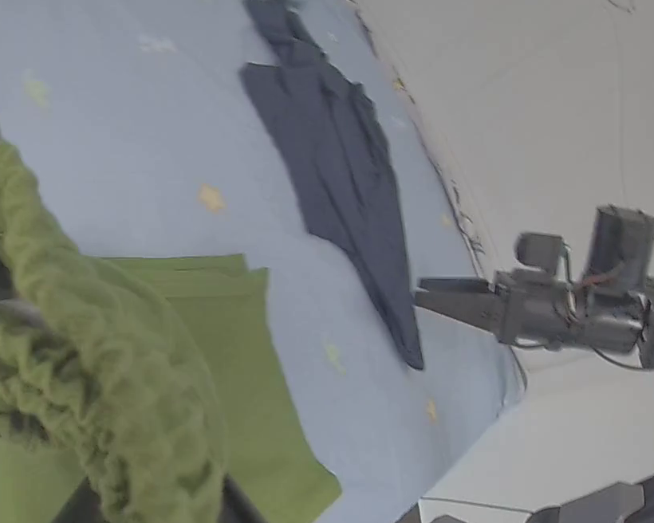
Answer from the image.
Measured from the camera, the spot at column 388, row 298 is 61 centimeters away.
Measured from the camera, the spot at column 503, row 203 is 96 centimeters away.
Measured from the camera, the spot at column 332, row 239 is 59 centimeters away.
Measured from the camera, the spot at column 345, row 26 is 100 centimeters away.
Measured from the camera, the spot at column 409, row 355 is 62 centimeters away.
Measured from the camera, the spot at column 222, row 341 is 39 centimeters away.
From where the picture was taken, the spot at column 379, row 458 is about 52 centimeters away.
